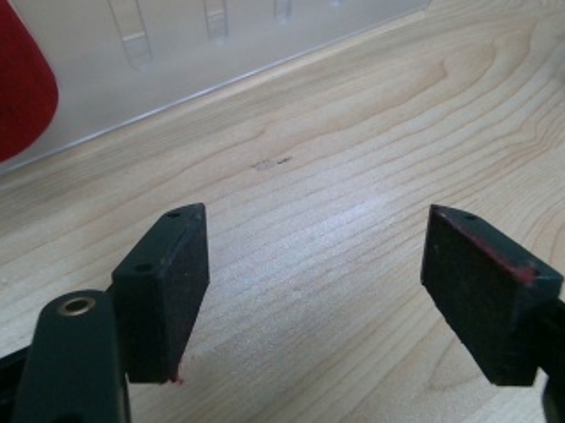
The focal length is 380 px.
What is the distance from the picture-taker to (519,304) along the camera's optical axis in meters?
0.072

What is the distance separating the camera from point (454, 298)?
0.094 meters

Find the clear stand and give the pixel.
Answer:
[170, 60]

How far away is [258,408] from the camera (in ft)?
0.527

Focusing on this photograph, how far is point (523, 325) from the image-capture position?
0.241 feet

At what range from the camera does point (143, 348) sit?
7.5cm

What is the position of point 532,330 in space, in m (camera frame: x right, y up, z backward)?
(0.048, -0.023, -0.074)

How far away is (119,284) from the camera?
71 mm

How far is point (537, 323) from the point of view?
0.073m

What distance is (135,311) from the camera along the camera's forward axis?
7.3 cm
